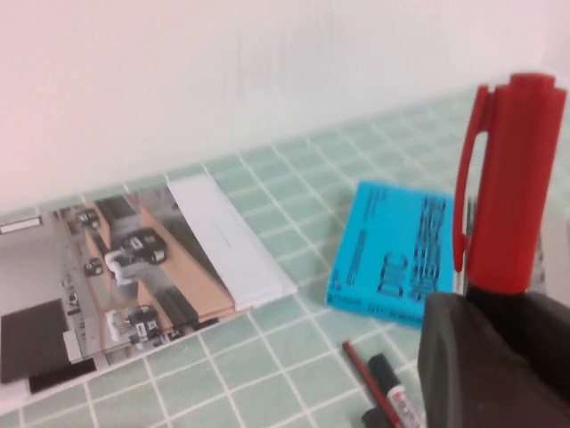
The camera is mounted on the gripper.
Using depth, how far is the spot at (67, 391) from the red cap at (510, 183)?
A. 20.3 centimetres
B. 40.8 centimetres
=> B
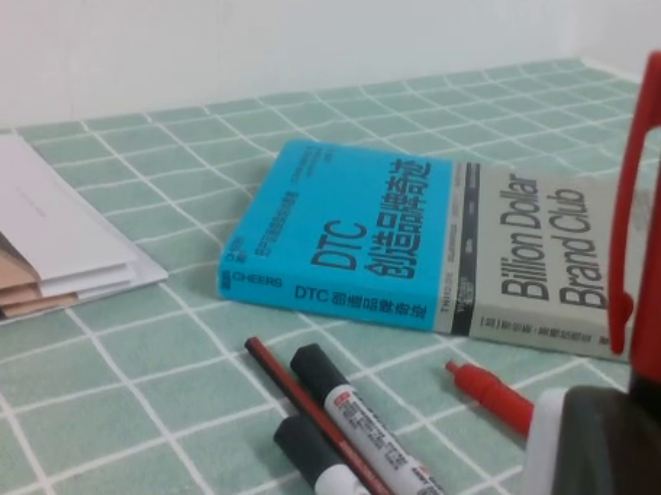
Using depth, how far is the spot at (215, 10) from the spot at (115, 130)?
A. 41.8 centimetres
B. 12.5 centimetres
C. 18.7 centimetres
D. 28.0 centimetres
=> B
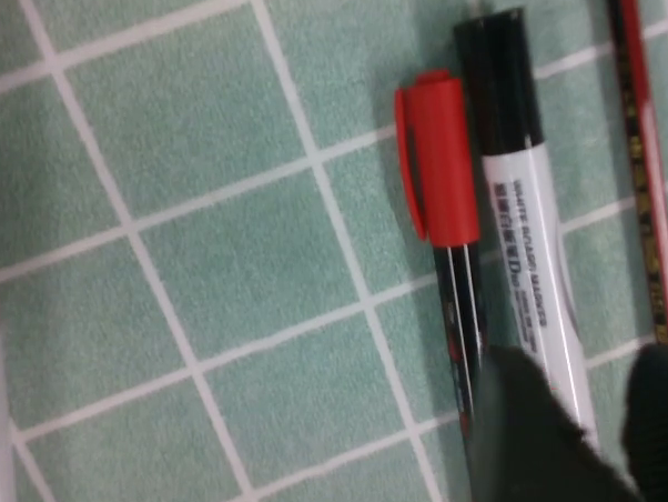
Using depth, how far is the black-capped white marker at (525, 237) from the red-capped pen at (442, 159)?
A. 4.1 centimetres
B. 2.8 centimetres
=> B
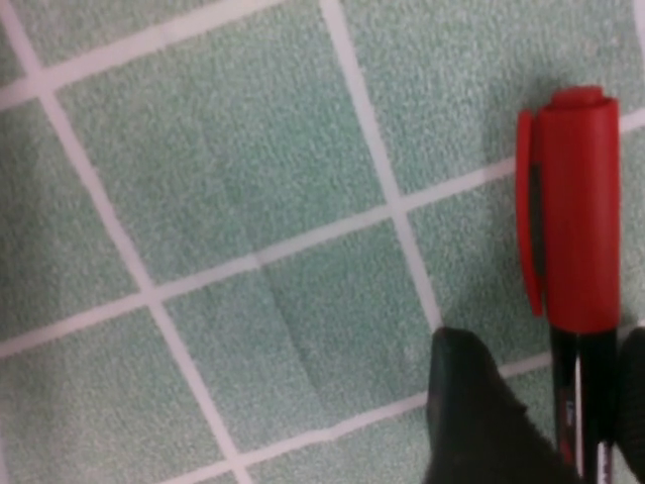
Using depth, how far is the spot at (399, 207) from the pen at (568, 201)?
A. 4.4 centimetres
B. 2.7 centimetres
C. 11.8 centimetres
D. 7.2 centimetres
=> B
